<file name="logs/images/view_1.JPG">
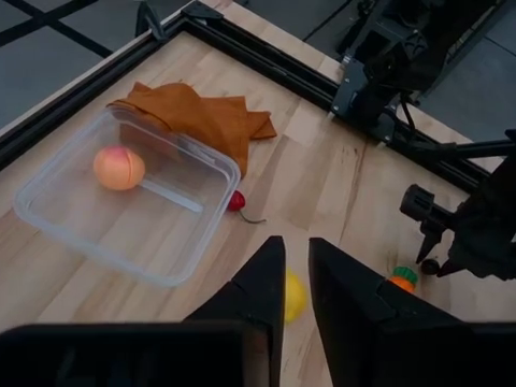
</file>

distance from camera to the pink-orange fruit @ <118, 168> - 37.7 centimeters
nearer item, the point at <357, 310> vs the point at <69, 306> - the point at <357, 310>
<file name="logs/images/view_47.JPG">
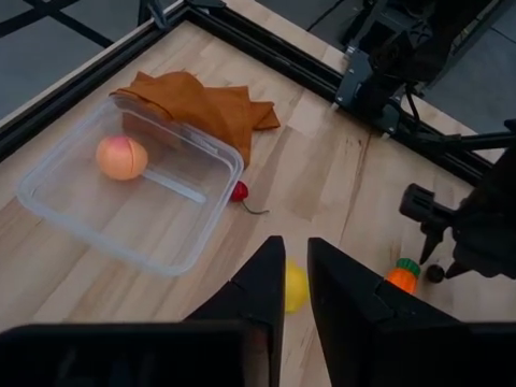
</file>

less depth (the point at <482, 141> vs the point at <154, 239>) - the point at <154, 239>
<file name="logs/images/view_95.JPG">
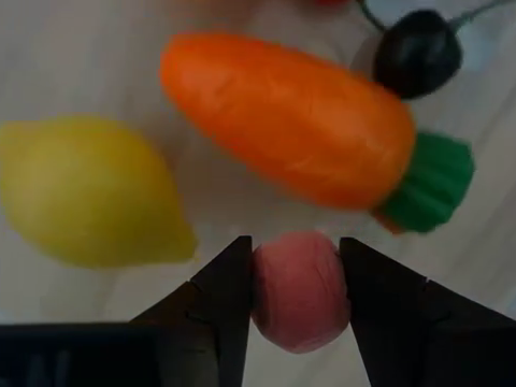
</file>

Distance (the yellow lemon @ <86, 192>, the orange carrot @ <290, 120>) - 5.2 centimeters
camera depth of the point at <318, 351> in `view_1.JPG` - 37.8 centimeters
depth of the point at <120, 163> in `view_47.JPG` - 37.8 centimeters
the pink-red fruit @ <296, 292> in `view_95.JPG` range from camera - 8.7 centimeters
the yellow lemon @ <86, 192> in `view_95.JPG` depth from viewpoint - 8.4 centimeters
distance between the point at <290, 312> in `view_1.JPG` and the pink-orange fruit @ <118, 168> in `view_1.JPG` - 23.9 centimeters
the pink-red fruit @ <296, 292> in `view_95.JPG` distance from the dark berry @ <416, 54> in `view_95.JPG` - 7.0 centimeters
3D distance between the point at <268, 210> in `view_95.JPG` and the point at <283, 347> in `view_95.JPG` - 4.7 centimeters
